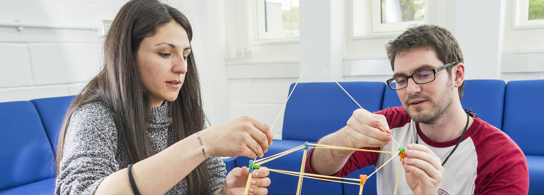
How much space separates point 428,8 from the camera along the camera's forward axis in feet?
7.31

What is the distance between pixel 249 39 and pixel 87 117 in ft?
7.01

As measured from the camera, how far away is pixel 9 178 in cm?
157

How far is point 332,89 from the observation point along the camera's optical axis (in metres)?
2.17

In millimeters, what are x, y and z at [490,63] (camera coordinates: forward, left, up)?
(1957, -1308, 205)

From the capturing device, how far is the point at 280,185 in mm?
1937

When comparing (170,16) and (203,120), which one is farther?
(203,120)

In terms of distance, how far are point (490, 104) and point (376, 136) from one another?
114 centimetres

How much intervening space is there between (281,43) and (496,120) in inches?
65.6

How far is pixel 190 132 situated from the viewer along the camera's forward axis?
1.24 meters

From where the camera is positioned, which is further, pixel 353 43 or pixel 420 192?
pixel 353 43

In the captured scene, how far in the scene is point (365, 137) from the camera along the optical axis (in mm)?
1035

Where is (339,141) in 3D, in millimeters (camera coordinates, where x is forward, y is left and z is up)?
(1190, -248, -160)

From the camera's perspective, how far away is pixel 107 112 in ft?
3.22

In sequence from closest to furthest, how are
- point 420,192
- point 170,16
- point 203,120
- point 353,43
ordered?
point 420,192 → point 170,16 → point 203,120 → point 353,43

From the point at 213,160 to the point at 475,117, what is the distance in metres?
0.99

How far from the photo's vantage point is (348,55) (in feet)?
8.50

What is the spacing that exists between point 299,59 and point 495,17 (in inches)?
52.5

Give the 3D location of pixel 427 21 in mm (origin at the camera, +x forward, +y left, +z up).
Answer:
(2246, -1074, 526)

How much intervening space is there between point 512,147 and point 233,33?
7.60 ft

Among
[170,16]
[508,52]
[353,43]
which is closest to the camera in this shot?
[170,16]

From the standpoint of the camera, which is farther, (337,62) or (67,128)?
(337,62)

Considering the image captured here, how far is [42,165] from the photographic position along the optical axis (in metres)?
1.71
